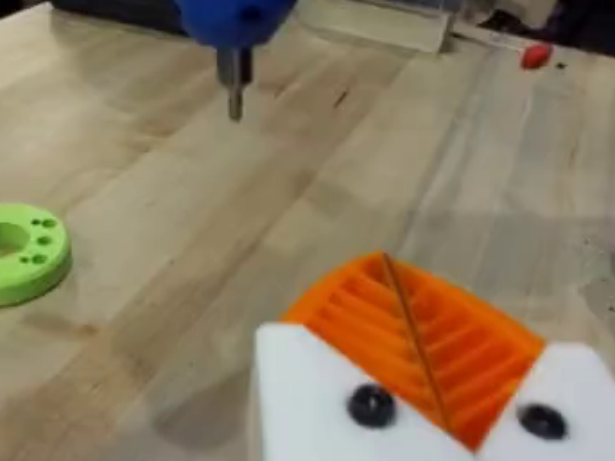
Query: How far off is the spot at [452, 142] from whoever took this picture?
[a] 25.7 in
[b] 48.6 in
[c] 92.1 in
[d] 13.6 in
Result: [a] 25.7 in
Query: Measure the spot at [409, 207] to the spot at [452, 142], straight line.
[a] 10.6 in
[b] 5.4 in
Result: [b] 5.4 in
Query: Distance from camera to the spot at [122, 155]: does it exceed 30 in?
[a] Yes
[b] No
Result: [b] No
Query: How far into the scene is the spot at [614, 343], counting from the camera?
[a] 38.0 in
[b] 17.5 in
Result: [b] 17.5 in
